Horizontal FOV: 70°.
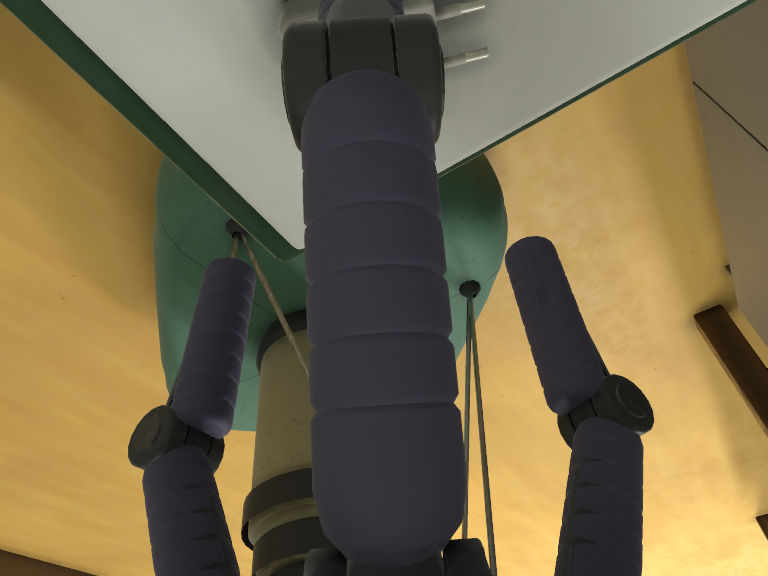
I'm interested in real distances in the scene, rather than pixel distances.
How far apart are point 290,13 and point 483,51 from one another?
0.076 metres

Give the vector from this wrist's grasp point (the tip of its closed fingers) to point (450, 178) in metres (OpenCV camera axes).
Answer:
(0.080, -0.110, 0.519)

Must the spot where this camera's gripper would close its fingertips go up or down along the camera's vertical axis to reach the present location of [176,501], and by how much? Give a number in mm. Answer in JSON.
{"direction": "down", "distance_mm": 59}

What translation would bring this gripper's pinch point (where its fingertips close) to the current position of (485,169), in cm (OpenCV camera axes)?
(13.1, -13.2, 57.3)

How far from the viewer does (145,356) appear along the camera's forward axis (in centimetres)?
103.9

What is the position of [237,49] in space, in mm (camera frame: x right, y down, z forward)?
(-59, -96, 223)

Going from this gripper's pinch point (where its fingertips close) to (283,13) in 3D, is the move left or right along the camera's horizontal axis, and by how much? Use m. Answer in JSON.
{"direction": "left", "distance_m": 0.035}

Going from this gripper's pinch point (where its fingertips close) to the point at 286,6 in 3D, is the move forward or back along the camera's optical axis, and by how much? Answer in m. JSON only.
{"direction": "forward", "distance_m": 0.073}

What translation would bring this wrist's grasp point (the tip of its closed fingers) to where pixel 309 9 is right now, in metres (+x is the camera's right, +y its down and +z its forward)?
(-0.025, -0.081, 0.065)

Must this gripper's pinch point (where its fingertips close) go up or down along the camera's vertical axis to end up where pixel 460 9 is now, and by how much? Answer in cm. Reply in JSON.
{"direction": "up", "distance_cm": 8.6}

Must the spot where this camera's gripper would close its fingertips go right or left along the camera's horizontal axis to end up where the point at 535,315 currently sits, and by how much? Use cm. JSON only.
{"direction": "right", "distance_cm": 3.8}

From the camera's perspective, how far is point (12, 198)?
77.4 cm

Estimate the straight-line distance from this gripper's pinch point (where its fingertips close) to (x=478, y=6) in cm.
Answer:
12.1

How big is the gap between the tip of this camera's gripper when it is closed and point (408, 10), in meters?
0.108

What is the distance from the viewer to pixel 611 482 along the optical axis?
0.336 ft

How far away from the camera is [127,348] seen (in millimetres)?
1019

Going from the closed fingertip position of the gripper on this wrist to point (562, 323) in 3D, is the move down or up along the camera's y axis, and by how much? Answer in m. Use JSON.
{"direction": "down", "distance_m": 0.027}

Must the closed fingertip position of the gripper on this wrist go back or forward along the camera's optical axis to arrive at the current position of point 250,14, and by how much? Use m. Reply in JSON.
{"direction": "forward", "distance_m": 0.083}
